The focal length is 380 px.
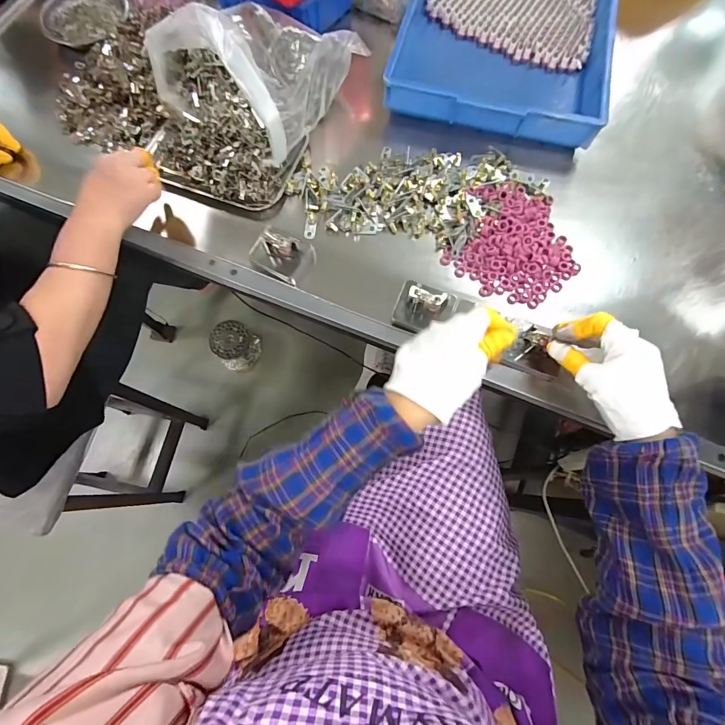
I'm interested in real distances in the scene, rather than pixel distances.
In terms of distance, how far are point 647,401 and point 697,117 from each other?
520 millimetres

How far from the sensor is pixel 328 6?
58.4cm

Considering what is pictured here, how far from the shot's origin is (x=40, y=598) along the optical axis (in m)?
1.151

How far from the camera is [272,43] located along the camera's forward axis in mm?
528

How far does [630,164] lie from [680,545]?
48.3 centimetres

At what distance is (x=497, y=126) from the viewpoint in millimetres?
515

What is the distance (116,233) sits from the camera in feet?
1.364

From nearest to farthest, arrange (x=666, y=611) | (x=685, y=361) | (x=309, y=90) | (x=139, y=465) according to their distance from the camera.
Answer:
(x=666, y=611) < (x=685, y=361) < (x=309, y=90) < (x=139, y=465)

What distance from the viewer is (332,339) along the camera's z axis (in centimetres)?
66.9

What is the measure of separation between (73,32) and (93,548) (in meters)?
1.424

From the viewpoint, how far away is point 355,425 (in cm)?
30.8

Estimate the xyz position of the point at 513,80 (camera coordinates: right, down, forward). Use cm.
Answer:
(23.1, -43.0, 58.4)

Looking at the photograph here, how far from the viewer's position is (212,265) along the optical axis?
18.87 inches

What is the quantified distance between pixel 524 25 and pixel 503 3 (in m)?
0.060

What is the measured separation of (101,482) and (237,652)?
36.86 inches

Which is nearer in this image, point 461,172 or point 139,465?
point 461,172

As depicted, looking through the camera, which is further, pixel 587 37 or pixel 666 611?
pixel 587 37

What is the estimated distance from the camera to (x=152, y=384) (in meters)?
1.280

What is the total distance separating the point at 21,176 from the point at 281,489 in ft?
2.008

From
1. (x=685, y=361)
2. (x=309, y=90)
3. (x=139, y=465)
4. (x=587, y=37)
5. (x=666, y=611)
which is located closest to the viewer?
(x=666, y=611)

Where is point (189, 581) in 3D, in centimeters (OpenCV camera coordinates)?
(-12.7, 16.0, 27.2)

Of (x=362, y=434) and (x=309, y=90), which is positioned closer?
(x=362, y=434)

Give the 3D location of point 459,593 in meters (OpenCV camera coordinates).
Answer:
(0.105, 0.250, 0.405)
